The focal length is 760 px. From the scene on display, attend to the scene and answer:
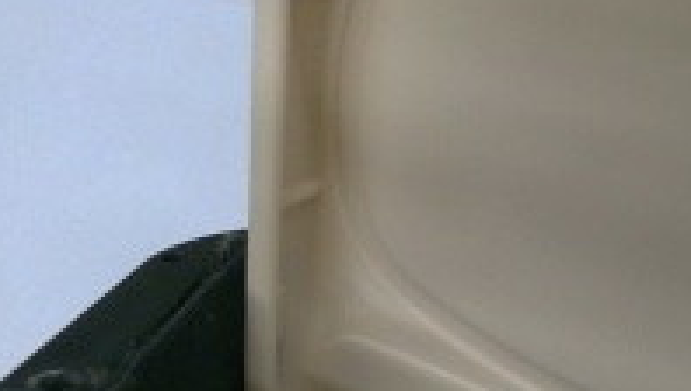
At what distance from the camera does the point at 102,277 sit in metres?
0.214

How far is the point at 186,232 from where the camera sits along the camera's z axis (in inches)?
8.48

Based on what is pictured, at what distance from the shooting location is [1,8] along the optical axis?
0.277 metres

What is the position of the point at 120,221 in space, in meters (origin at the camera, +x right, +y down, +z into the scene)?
(-0.060, 0.007, 0.222)

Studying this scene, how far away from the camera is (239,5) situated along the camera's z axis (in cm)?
25.5

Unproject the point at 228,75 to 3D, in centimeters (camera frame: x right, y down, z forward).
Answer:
(-3.4, -3.6, 24.1)

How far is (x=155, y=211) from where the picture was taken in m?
0.221

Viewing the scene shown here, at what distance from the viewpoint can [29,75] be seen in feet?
0.849

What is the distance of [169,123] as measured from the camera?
23.6 cm

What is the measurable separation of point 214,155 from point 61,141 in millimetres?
48

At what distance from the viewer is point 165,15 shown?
0.260 meters

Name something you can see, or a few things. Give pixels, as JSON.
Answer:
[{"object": "beige phone case", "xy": [542, 214]}]
